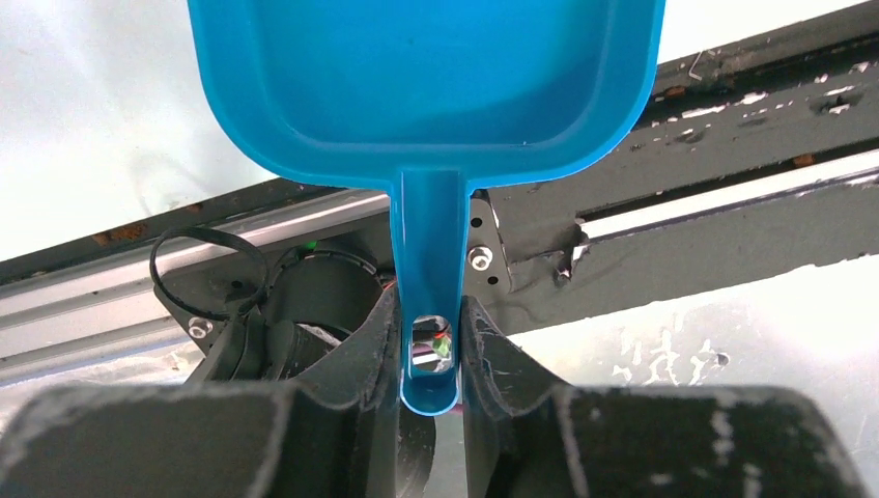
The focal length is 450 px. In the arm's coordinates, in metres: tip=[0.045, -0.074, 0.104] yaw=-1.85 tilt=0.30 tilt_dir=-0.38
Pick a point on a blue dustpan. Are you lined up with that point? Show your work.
Blue dustpan: pixel (419, 99)
Going straight down, the gripper lands at: (437, 303)
Error right in the image: about -0.005 m
Error up in the image: about 0.063 m
Image right, in the arm's axes = (cos(yaw), sin(yaw)) = (cos(-1.85), sin(-1.85)) = (-0.276, -0.961)
Image up, in the arm's axes = (-sin(yaw), cos(yaw)) = (0.961, -0.276)
Move = error right * image right + error up * image up = -0.005 * (-0.276, -0.961) + 0.063 * (0.961, -0.276) = (0.062, -0.013) m
Target = tip + move = (0.045, -0.074) + (0.062, -0.013) = (0.107, -0.087) m
Distance to move = sqrt(0.062^2 + (-0.013)^2) = 0.063 m
Lined up (within 0.02 m)? 0.063 >= 0.02, so no
